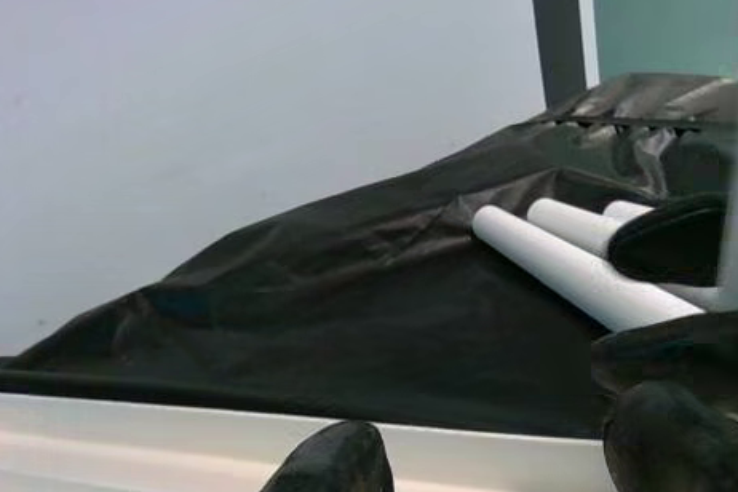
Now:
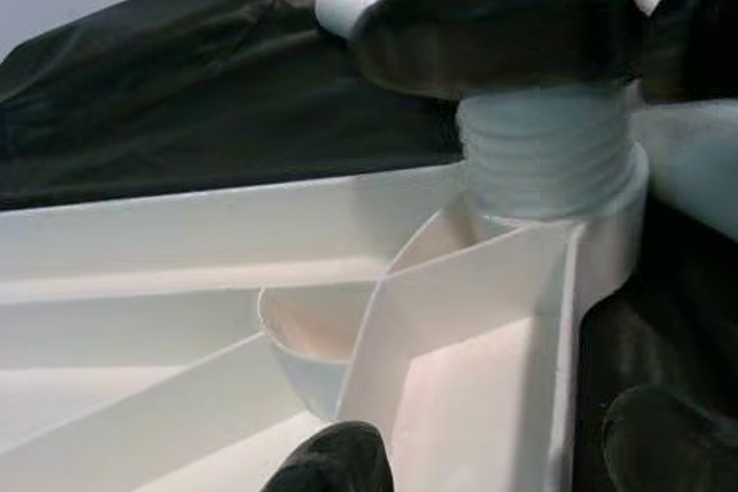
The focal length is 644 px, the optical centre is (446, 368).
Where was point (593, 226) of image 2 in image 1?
hidden
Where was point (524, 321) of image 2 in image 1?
out of view
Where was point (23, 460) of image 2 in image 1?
out of view
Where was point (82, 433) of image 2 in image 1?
out of view
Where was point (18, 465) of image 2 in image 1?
out of view
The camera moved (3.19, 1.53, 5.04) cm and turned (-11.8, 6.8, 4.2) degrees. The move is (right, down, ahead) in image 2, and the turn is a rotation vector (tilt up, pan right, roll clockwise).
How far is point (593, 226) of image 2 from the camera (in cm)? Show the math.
Same point in image 1: hidden, so can't triangulate
Depth by eye ≈ 18.6 cm
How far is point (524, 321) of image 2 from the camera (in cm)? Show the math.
Same point in image 1: out of view, so can't triangulate
Depth by eye ≈ 19.6 cm
